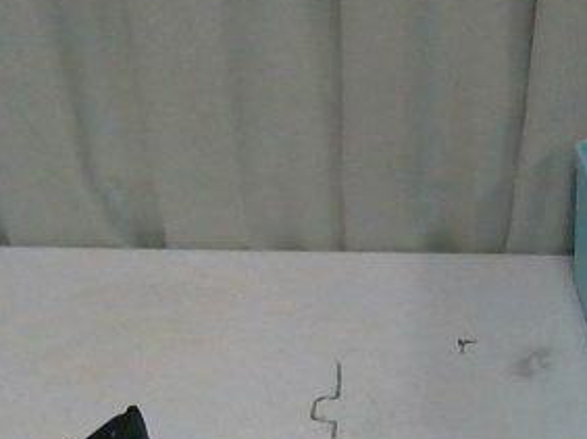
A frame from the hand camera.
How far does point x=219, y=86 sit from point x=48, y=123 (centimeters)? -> Around 12 cm, point to point.
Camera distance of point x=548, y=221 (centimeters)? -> Point x=548, y=221 sits about 58 cm away.
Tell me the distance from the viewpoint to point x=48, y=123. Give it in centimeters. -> That's 59 cm.
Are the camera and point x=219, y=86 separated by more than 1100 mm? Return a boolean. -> false
